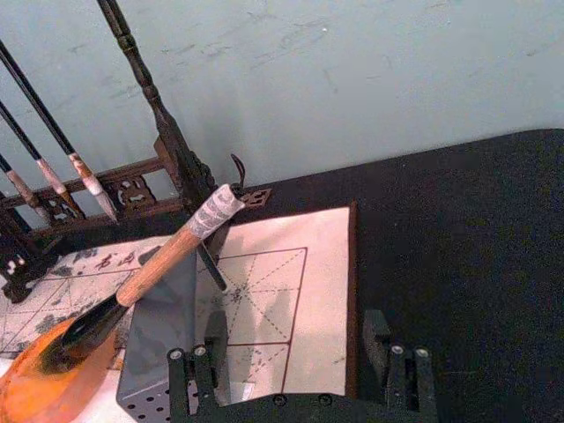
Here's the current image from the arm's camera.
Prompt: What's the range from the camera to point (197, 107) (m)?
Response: Around 0.412 m.

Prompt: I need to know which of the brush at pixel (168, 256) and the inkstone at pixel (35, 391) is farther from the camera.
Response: The inkstone, by depth.

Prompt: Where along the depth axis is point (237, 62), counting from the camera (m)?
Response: That's 0.373 m.

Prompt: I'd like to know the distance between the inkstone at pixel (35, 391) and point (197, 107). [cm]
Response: Approximately 31.2 cm.

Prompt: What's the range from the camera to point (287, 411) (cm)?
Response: Point (287, 411) sits about 10.5 cm away.

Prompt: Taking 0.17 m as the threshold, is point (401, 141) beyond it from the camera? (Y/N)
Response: Y

